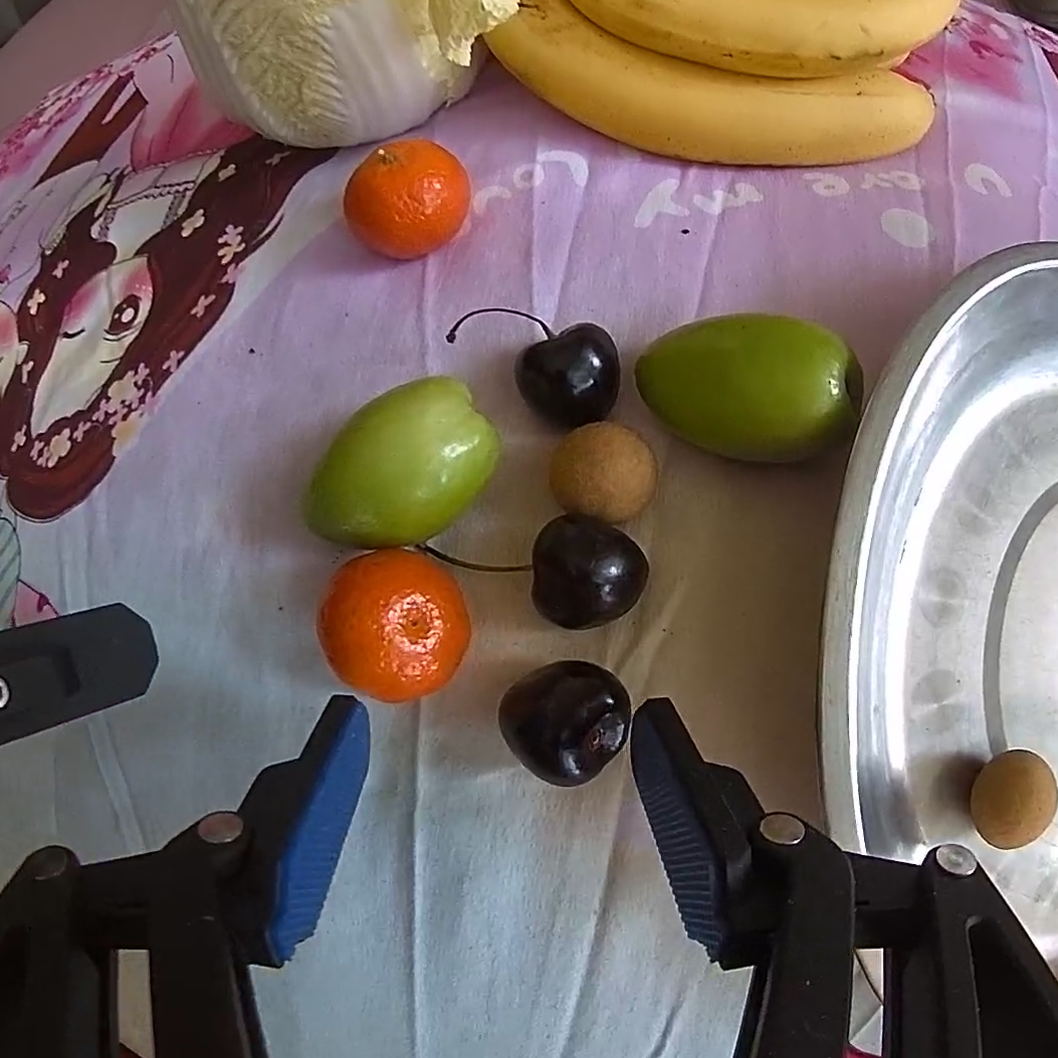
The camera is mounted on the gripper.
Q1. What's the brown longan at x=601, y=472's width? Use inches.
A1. Roughly 1.1 in.

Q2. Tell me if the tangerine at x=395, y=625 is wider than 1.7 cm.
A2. yes

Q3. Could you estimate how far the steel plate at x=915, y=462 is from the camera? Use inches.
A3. Close to 5.0 in.

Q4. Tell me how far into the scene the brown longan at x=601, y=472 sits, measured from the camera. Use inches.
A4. Roughly 5.7 in.

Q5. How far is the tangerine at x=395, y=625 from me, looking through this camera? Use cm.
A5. It's roughly 14.0 cm from the lens.

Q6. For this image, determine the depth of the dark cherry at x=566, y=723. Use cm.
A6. About 13.1 cm.

